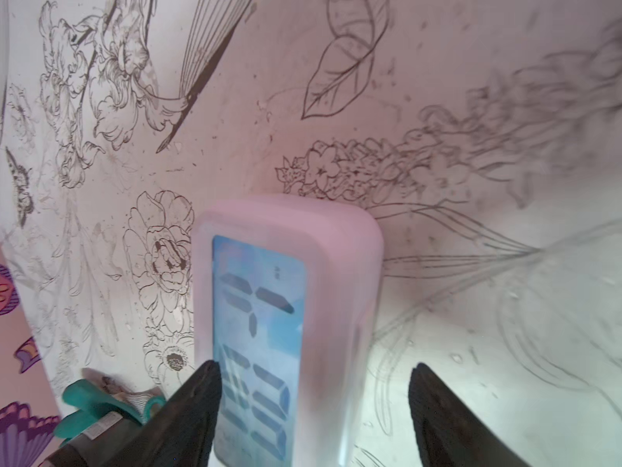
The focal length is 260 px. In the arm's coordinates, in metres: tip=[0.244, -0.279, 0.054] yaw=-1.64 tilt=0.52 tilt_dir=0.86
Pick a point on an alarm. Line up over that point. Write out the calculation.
Alarm: at (301, 402)
Where the gripper would land: (315, 377)
Gap right in the image ≈ -0.004 m
Gap up in the image ≈ -0.008 m
Image right, in the arm's axes = (cos(yaw), sin(yaw)) = (cos(-1.64), sin(-1.64)) = (-0.069, -0.998)
Image up, in the arm's axes = (-sin(yaw), cos(yaw)) = (0.998, -0.069)
Move = gap right × image right + gap up × image up = -0.004 × (-0.069, -0.998) + (-0.008) × (0.998, -0.069) = (-0.008, 0.005) m
Goal = tip + move = (0.244, -0.279) + (-0.008, 0.005) = (0.236, -0.274) m
Distance to move = √((-0.008)² + 0.005²) = 0.009 m
Already lined up (within 0.02 m)? 0.009 < 0.02, so yes
